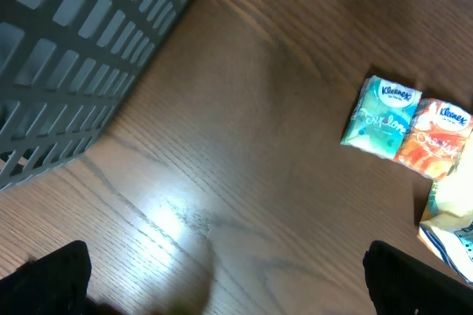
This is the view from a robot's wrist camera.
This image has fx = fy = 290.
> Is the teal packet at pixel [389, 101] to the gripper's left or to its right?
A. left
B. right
B
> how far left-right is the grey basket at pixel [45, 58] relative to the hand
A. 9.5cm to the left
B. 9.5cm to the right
A
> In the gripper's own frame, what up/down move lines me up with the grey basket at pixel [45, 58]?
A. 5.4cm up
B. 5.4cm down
A
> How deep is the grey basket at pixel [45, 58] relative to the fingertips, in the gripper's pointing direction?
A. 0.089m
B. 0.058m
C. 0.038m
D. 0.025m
A
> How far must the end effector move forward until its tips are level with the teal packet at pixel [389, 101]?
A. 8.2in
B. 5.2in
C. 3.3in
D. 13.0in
A
